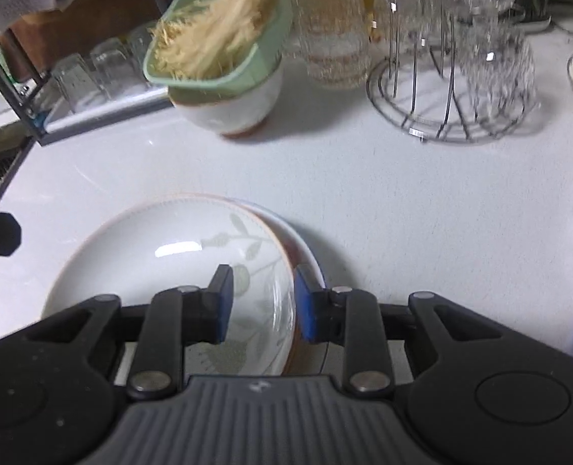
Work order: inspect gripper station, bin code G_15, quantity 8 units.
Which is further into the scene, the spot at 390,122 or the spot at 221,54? spot at 390,122
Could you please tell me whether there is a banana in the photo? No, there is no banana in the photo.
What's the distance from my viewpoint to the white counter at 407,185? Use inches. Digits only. 11
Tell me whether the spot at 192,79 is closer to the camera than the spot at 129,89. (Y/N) Y
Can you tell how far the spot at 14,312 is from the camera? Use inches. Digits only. 12
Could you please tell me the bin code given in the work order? G_15
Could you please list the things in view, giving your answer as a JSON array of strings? ["white plates", "green container", "white bowl", "clear glasses", "round wire rack", "white tabletop", "black gripper"]
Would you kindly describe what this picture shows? A black gripper is positioned over white plates on a white tabletop, with a green container sitting in a white bowl, clear glasses and a round wire rack behind them.
